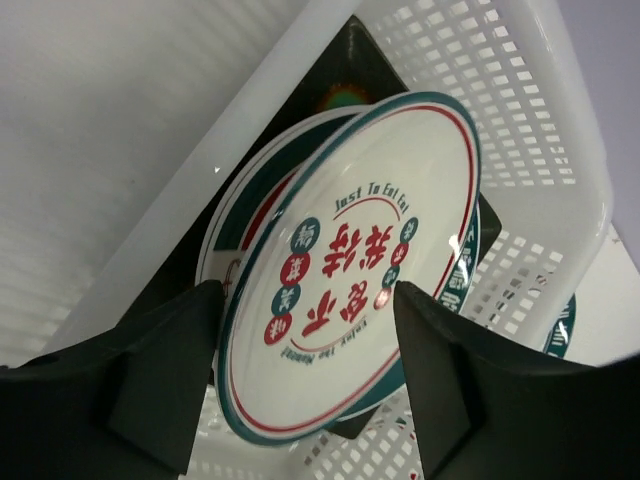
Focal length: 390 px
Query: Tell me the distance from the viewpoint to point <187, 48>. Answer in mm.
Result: The depth is 201 millimetres.
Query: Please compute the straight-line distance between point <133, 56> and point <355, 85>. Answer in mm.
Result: Around 112 millimetres.
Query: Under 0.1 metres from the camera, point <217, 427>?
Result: No.
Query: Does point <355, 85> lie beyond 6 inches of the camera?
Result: Yes.
